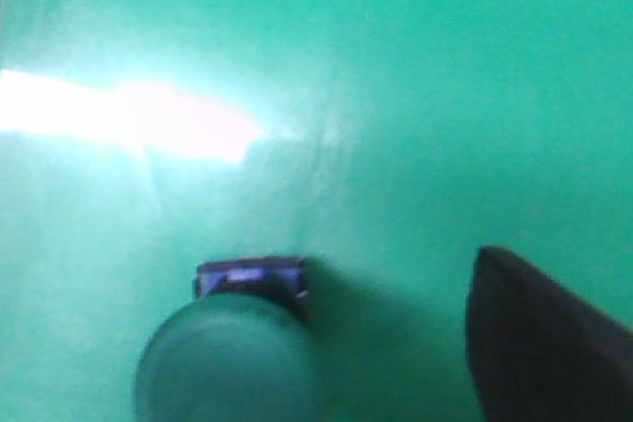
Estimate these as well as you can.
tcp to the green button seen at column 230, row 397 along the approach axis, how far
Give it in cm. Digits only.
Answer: 2.1
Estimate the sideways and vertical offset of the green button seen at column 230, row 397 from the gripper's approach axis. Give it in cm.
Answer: 0.1 right, then 3.2 down
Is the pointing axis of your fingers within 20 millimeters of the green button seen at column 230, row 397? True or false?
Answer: false
